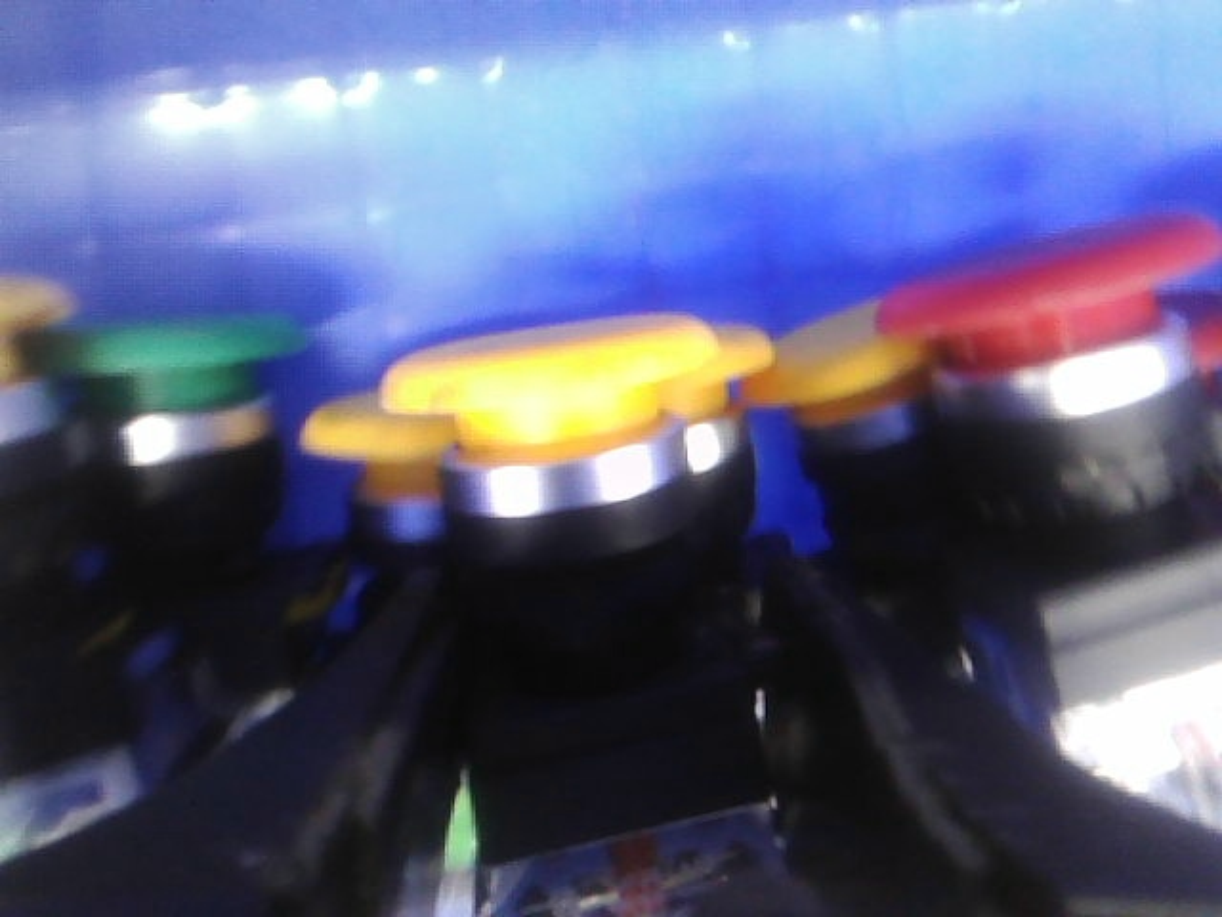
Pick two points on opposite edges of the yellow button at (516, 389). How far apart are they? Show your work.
Real size ≈ 3.5 cm
Opposite edges: (386, 406), (698, 367)
Size in pixels = √((698 - 386)² + (406 - 367)²) = 314 px
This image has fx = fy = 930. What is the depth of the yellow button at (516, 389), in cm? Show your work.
Distance = focal length · real size / size in pixels = 930 · 3.5 / 314 = 10.4 cm
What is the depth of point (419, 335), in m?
0.16
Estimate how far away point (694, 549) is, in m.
0.11
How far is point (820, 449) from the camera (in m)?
0.14
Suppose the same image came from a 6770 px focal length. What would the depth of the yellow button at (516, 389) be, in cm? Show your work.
Distance = focal length · real size / size in pixels = 6770 · 3.5 / 314 = 75.5 cm
